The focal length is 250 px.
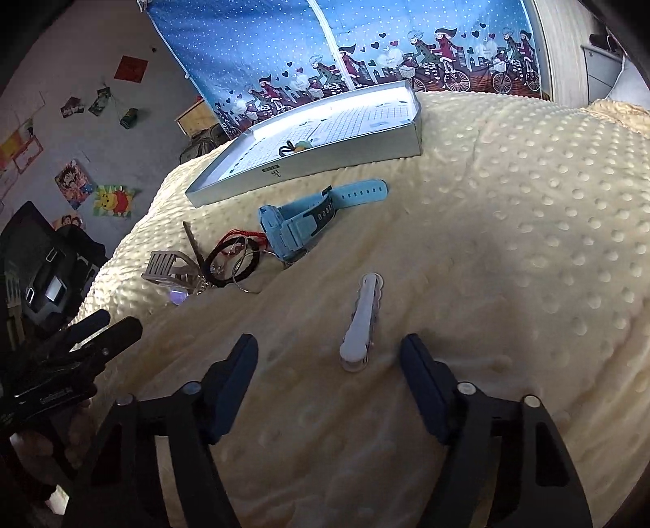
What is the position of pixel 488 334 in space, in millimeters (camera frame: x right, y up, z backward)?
(75, -28, -96)

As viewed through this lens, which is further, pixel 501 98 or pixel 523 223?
pixel 501 98

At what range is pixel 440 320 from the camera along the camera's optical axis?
0.11 metres

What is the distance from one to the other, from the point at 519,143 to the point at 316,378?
0.26 metres

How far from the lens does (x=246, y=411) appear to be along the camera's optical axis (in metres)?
0.11

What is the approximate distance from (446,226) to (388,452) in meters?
0.14

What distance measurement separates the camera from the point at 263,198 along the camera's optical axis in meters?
0.27

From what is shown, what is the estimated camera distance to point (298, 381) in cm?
11.6

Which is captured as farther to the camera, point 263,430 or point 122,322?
point 122,322

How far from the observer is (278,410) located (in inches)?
4.22

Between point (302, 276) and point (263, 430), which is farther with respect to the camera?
point (302, 276)

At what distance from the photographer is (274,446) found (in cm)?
9.5

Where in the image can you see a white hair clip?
[361, 320]

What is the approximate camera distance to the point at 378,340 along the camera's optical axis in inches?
4.63

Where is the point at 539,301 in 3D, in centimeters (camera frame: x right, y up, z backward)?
(10.8, -1.4, -9.2)

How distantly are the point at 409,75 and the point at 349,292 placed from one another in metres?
0.93

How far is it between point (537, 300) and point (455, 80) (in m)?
0.94

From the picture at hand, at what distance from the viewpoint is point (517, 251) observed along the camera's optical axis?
11.6 cm
